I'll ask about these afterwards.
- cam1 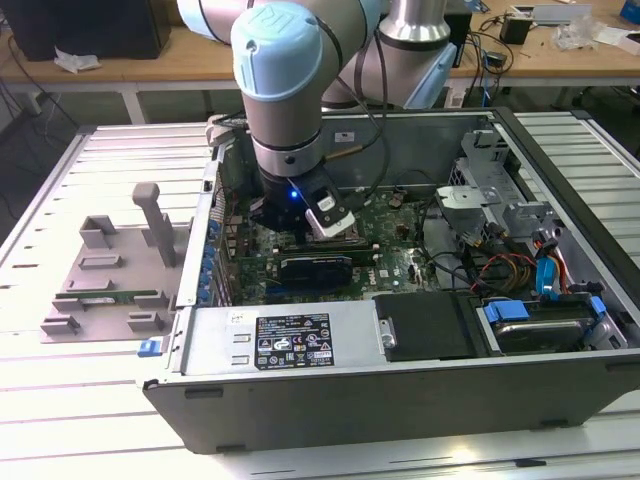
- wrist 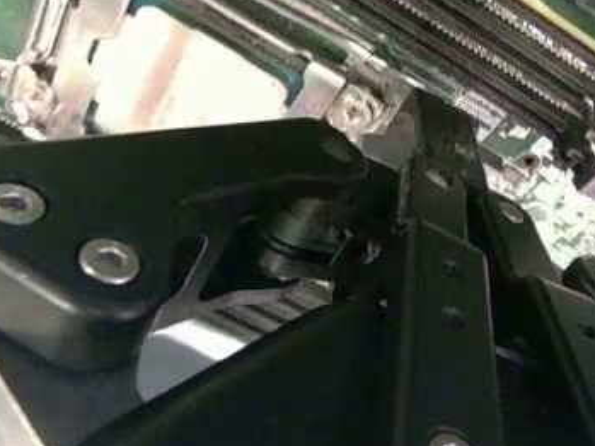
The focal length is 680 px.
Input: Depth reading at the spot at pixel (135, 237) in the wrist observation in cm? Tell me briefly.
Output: Around 8.1 centimetres.
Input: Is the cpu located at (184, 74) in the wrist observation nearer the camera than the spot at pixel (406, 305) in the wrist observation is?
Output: nope
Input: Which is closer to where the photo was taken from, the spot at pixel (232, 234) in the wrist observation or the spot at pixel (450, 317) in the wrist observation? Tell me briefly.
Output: The nearer one is the spot at pixel (450, 317) in the wrist observation.
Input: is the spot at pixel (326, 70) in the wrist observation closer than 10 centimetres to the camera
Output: nope
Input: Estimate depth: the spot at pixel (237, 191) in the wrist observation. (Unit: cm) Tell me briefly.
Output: Roughly 9.8 centimetres.
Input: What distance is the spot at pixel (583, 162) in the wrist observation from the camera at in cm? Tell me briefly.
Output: I'd say 14.4 centimetres.
